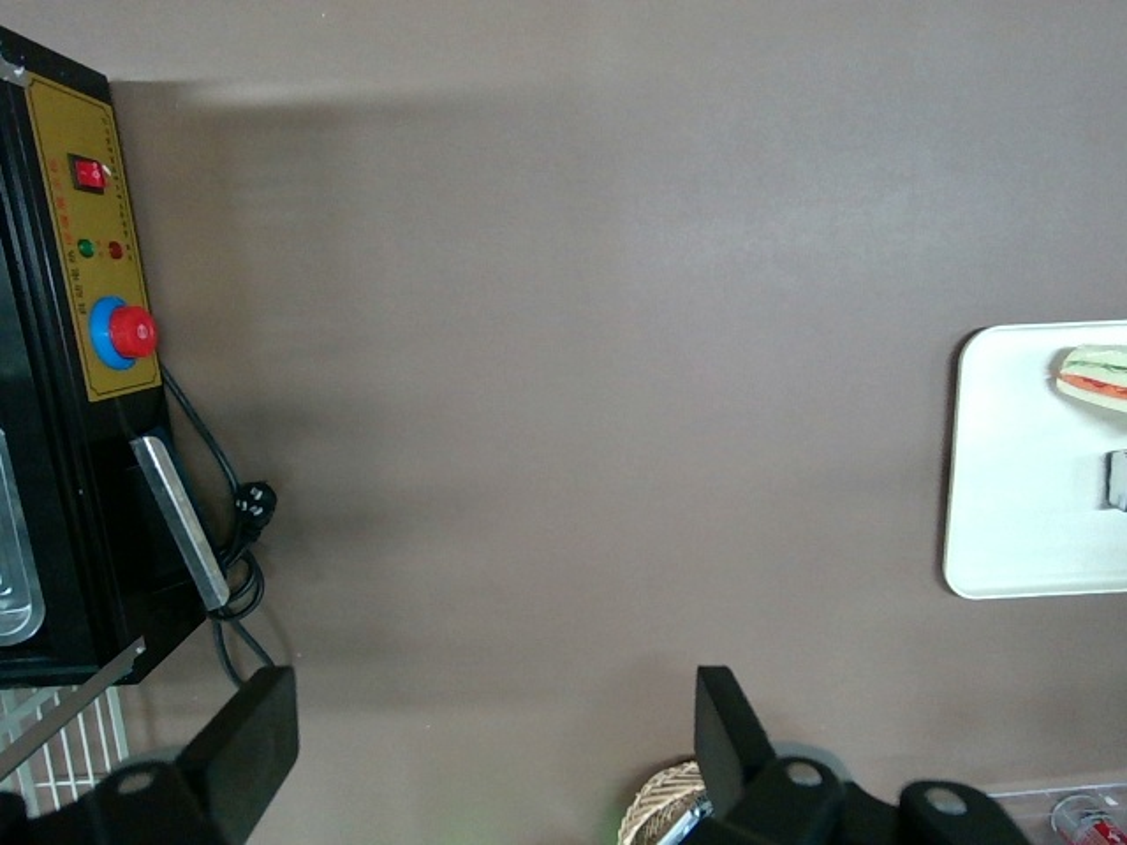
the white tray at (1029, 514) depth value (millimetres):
618
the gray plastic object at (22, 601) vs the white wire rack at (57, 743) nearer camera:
gray plastic object
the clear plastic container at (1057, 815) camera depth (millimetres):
678
